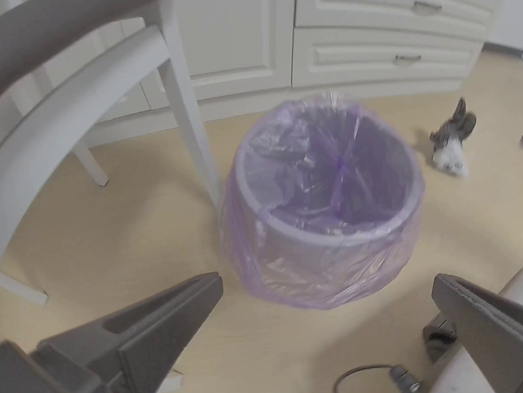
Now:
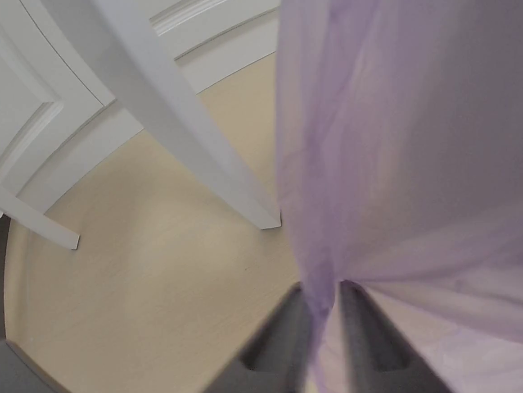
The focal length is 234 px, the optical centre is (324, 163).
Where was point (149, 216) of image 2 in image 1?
[160, 184]
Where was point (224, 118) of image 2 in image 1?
[219, 146]
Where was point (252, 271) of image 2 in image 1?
[206, 226]
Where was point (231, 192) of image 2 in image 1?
[211, 187]
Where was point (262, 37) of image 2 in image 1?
[258, 102]
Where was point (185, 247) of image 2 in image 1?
[177, 206]
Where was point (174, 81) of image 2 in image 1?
[206, 150]
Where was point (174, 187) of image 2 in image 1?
[179, 174]
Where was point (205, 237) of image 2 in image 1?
[188, 204]
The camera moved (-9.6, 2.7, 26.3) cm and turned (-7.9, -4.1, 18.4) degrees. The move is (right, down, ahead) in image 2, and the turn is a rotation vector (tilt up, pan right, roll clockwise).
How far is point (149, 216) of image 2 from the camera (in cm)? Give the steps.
Same point in image 1: (160, 184)
Lens distortion: too large to triangulate
Depth ≈ 26.9 cm
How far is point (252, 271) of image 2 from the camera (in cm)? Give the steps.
Same point in image 1: (206, 226)
Lens distortion: too large to triangulate
Depth ≈ 21.7 cm
